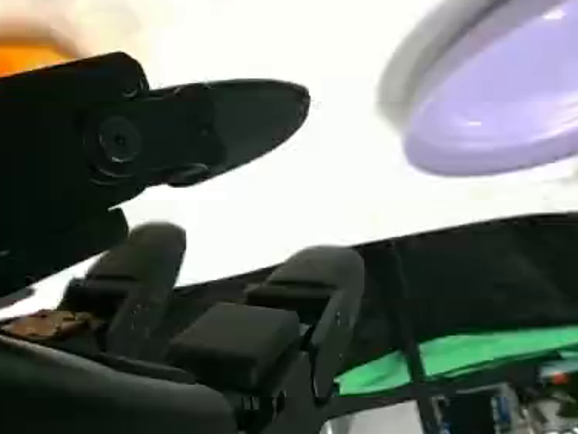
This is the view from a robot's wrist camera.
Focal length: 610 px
Input: need distance the surface at (523, 103) to the surface at (434, 211)
Output: 18.3 cm
Input: Is it the case that the surface at (434, 211) is closer to the camera than the surface at (451, 357)? (Y/N)
Output: Y
Input: Please report the distance between the lens and the surface at (531, 353).
Output: 105.6 cm
Input: does the surface at (411, 256) exceed 200 cm in distance from the camera
(Y/N)
Output: N
